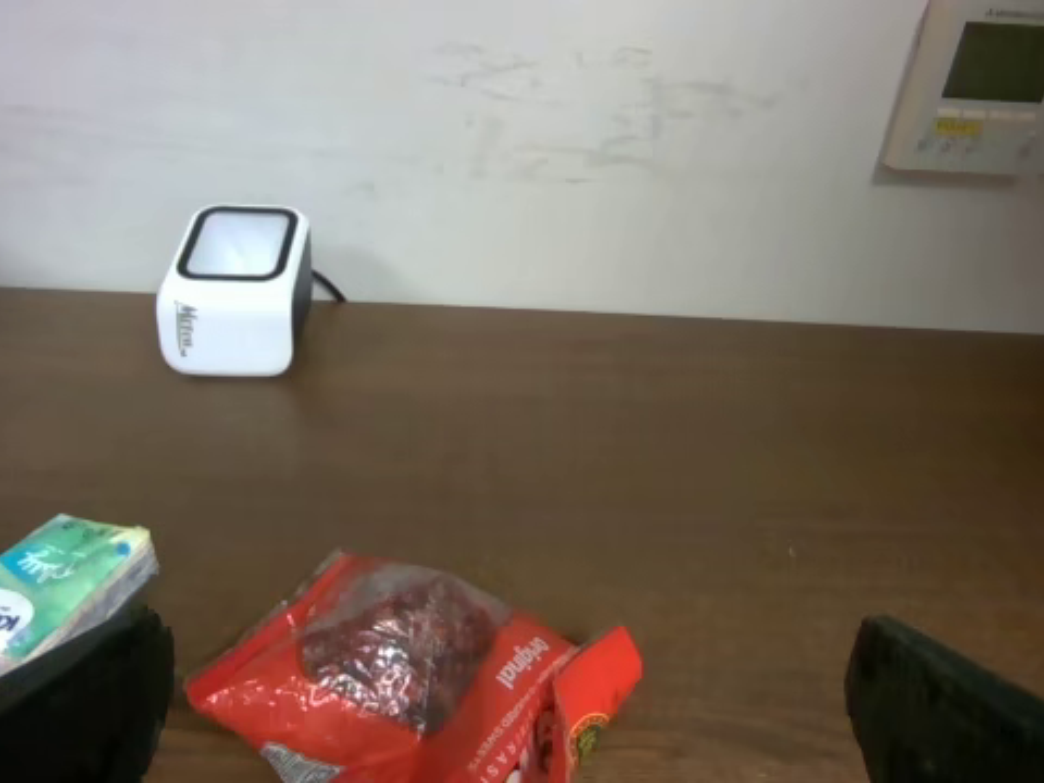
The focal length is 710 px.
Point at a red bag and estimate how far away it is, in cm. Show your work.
Location: (394, 684)
Edge pixels: (205, 668), (640, 668)
Size in pixels = 640 - 205 = 435 px
Actual size ≈ 16.3 cm
Depth = focal length · actual size / size in pixels = 710 · 16.3 / 435 = 26.6 cm
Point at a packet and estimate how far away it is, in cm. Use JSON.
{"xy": [66, 577], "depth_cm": 28.8}
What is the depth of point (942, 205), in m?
0.584
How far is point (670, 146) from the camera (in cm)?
56.2
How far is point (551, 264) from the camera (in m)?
0.612
